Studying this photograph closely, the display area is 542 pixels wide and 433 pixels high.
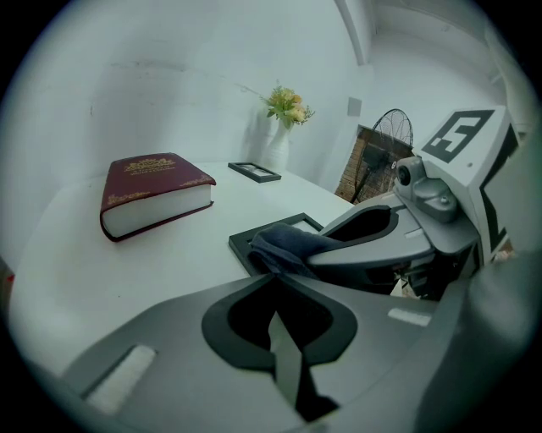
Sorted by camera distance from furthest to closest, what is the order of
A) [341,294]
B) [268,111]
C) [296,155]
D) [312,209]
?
[296,155], [268,111], [312,209], [341,294]

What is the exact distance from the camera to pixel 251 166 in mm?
448

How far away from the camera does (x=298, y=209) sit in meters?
0.277

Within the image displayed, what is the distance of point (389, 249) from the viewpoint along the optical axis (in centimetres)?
6.3

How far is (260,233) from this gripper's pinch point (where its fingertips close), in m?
0.043

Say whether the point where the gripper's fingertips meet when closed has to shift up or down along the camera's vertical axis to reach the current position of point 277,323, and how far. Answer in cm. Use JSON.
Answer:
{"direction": "down", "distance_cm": 5.4}

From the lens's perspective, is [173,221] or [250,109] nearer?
[173,221]

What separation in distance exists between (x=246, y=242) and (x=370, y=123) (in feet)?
6.028

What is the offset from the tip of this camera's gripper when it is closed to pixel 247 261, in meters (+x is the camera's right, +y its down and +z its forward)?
(-0.033, -0.006, 0.012)

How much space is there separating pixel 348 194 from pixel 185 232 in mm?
1844

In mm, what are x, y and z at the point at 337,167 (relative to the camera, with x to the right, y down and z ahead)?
(840, -619, 1497)

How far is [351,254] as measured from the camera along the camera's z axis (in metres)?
0.083

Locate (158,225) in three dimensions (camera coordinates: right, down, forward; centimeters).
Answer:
(-14.6, 1.4, 13.3)

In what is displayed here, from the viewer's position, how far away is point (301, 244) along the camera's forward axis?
11.7 cm

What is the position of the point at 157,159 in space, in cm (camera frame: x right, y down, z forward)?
(-23.6, -11.4, 19.9)

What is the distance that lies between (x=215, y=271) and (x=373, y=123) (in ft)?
6.185

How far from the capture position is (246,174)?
0.365 metres

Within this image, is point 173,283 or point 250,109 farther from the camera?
point 250,109

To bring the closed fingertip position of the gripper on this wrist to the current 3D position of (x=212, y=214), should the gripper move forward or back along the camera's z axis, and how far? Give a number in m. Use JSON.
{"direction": "forward", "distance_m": 0.075}

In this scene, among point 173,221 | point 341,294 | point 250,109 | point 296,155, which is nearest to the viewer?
point 341,294

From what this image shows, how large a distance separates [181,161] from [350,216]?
30.6 centimetres

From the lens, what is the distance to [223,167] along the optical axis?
38.8cm

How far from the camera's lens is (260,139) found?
518mm

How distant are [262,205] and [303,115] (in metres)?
0.375

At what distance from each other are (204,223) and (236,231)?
0.046 metres

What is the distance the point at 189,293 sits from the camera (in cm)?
8.9

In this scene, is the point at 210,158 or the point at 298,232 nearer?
the point at 298,232
